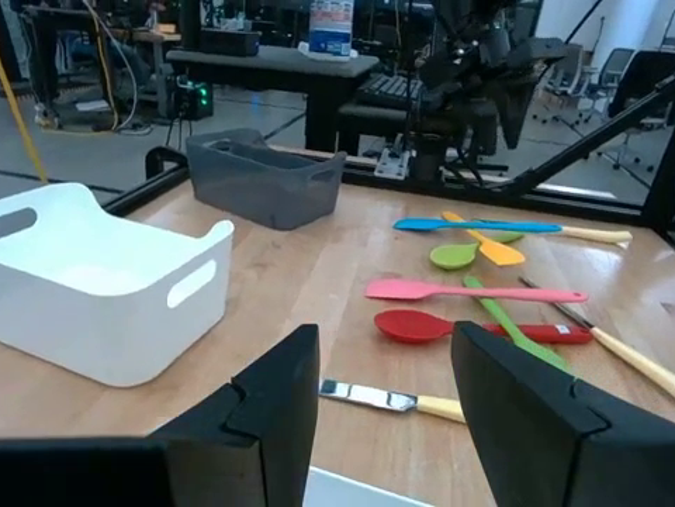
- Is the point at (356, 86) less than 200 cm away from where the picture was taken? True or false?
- true
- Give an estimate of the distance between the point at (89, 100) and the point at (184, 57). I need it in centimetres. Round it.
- 374 cm
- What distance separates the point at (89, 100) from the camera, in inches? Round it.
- 163 in
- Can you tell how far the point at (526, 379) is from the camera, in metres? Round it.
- 0.07 m
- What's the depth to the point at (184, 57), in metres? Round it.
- 1.07 m
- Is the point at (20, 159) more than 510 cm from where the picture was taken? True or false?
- false
